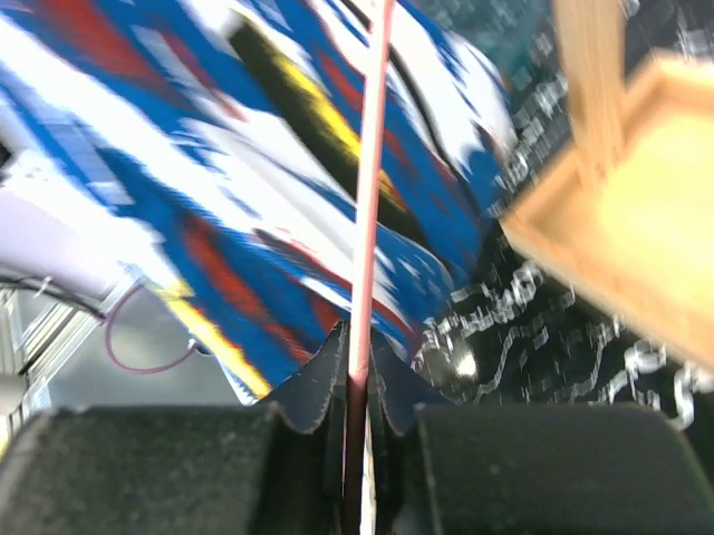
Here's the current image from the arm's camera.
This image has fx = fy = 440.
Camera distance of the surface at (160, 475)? 31 millimetres.
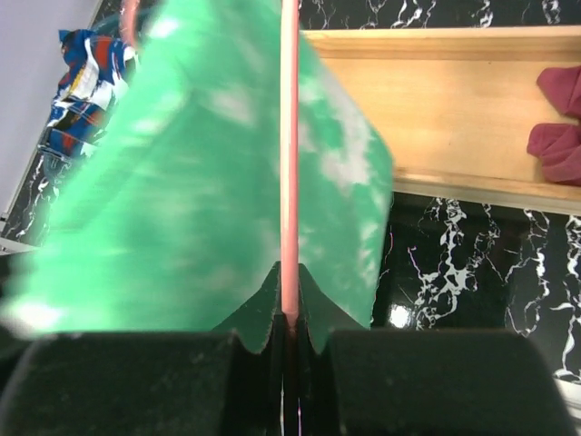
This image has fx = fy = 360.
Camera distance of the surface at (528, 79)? 494 millimetres.
